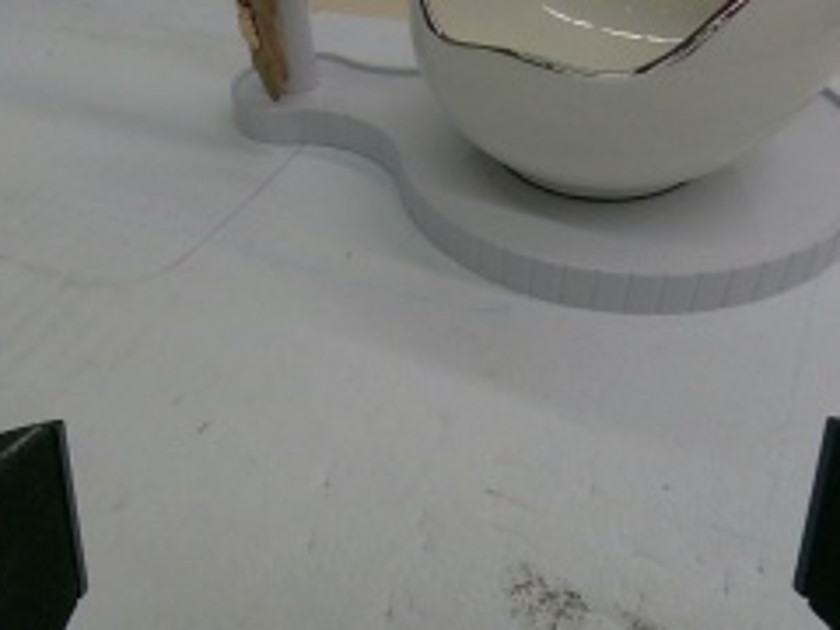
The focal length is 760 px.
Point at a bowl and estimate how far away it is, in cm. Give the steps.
Pixel: (617, 96)
Endpoints: (439, 99), (810, 99)
Span in the image = 810 − 439 = 371 px
Actual span ≈ 10.7 cm
Depth = focal length × actual span ÷ span in the image = 760 × 10.7 ÷ 371 = 21.9 cm
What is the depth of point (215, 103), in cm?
35.8
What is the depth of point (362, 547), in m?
0.191
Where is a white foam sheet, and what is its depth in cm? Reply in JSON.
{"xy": [397, 446], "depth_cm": 21.2}
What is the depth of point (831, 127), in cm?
27.4
